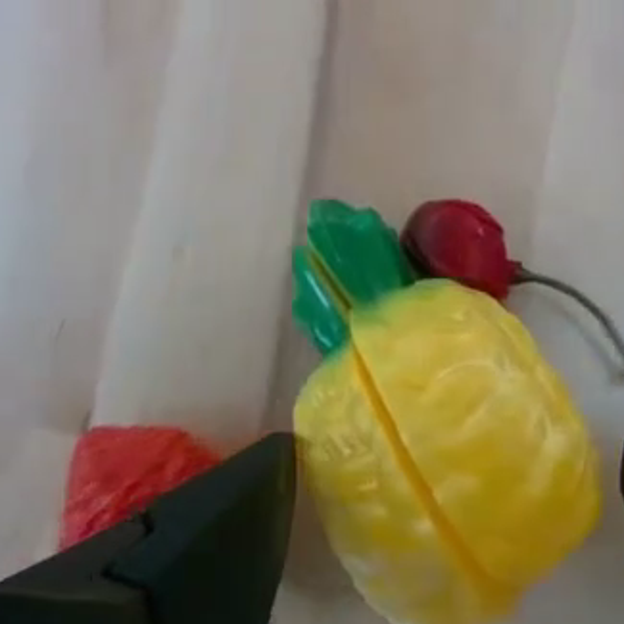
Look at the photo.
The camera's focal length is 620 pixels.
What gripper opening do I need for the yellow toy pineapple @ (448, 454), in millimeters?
~43 millimeters
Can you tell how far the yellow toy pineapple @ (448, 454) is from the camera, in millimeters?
~91 millimeters
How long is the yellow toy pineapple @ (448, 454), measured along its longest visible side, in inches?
~2.8 inches
